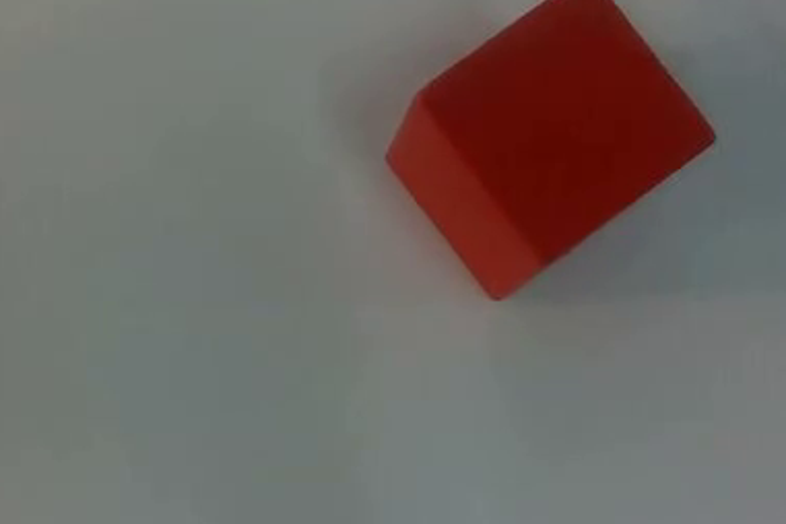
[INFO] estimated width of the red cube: 6.5 cm
